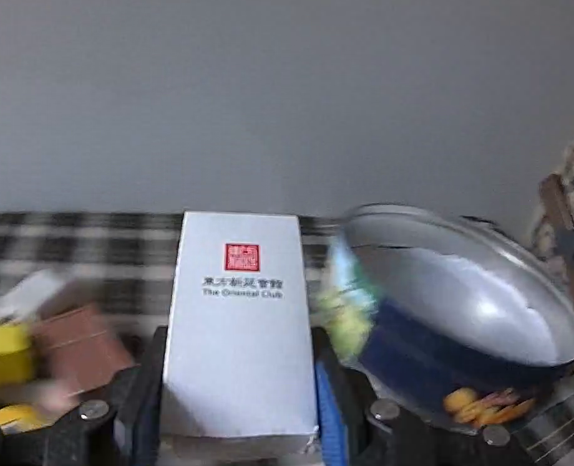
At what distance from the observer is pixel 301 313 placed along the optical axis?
10.8 cm

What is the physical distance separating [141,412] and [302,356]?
0.045 metres

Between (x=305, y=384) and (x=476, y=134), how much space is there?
0.577 meters

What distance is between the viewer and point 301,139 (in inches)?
17.69

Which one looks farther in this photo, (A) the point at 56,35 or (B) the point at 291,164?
(B) the point at 291,164

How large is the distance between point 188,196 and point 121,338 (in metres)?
0.223

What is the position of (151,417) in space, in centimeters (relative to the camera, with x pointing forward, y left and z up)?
(7.7, 3.0, -4.3)

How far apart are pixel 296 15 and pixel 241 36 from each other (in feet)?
0.216

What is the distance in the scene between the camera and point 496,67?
1.619ft

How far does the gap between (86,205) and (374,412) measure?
40.5cm

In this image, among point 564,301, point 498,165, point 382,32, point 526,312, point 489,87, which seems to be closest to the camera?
point 564,301

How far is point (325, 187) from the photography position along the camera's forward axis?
49.4 cm

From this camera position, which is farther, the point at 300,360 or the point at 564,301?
the point at 564,301

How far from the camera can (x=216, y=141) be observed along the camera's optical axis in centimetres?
41.5

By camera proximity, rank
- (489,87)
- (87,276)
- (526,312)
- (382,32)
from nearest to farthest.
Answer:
(87,276) < (526,312) < (382,32) < (489,87)

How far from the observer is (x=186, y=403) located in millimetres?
86

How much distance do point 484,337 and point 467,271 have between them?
0.123 meters

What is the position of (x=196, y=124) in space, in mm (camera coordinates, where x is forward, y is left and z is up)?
(398, 96, 119)

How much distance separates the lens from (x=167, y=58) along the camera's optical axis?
35.2 cm

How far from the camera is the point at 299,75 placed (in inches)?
16.09

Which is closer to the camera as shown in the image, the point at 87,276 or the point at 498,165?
the point at 87,276

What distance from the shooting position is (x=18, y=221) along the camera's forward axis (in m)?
0.340

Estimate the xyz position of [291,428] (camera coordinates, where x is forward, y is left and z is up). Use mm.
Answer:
(86, -2, -49)
